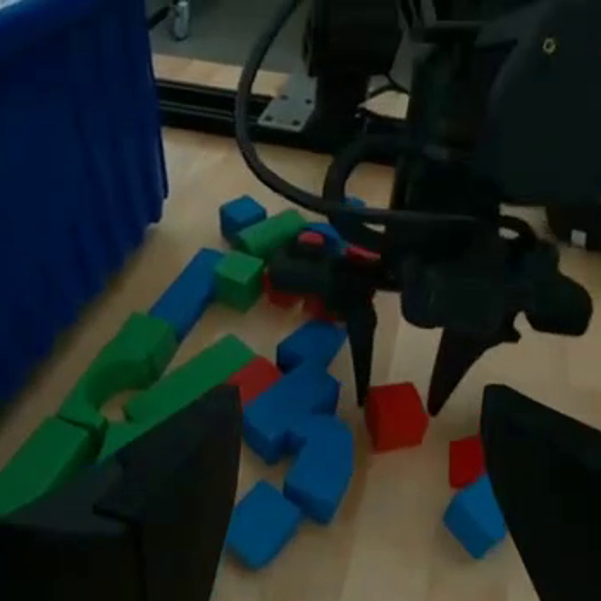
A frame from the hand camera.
to get centred horizontally in the frame, the blue cube seen at (474, 517) needs to go left.
Looking at the image, the long red block seen at (260, 372) is positioned relative to the blue cube seen at (474, 517) in this vertical direction: up.
direction to move the long red block seen at (260, 372) to reach the blue cube seen at (474, 517), left or right: right
